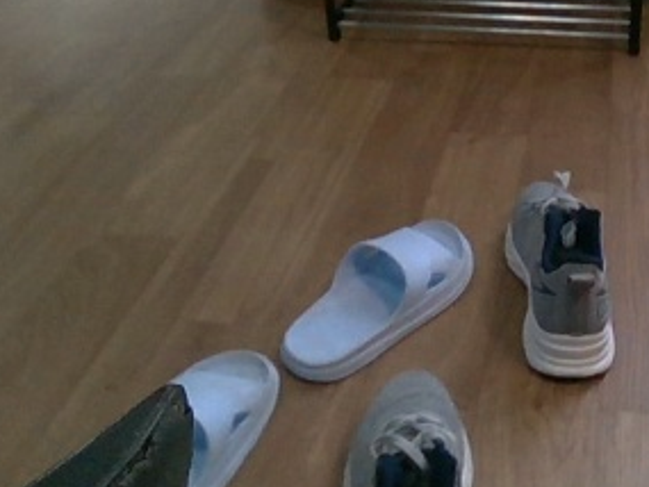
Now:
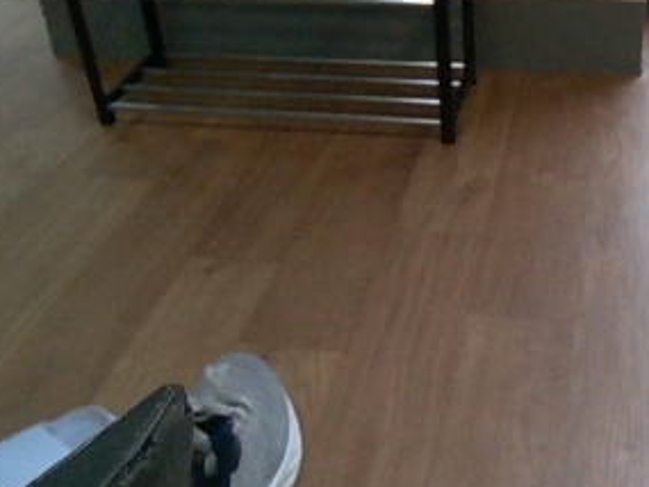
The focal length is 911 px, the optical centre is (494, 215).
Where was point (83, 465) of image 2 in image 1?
on the gripper
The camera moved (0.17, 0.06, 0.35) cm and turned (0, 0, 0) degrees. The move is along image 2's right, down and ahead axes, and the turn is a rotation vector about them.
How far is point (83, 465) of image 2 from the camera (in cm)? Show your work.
Match in image 1: it moves with the camera, so can't triangulate
Depth ≈ 8.1 cm
